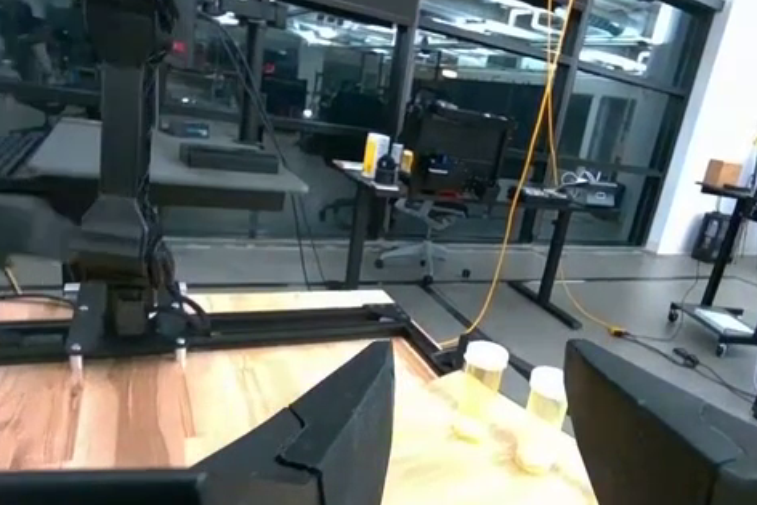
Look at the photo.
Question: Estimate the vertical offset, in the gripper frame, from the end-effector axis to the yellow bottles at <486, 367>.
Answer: 11.7 cm down

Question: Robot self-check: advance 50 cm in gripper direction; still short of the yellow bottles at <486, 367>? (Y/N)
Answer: N

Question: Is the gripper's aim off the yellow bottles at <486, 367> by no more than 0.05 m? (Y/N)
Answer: N

